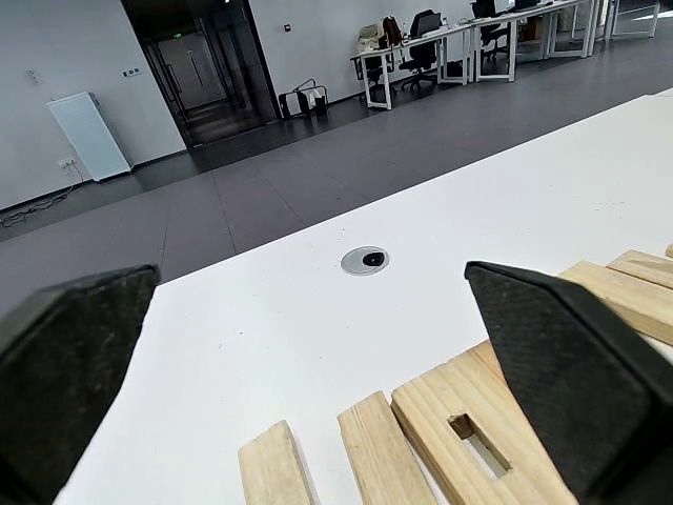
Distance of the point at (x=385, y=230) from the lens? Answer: 48.2 centimetres
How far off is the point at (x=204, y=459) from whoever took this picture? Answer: 24.1 centimetres
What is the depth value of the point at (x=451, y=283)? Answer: 34.8 centimetres
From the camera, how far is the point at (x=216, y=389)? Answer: 30.0 centimetres
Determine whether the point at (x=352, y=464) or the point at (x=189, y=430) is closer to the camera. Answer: The point at (x=352, y=464)
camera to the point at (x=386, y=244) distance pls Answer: 44.9 centimetres
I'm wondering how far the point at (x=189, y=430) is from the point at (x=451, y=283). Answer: 28.7 centimetres
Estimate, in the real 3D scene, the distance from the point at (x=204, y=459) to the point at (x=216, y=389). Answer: 6.7 centimetres
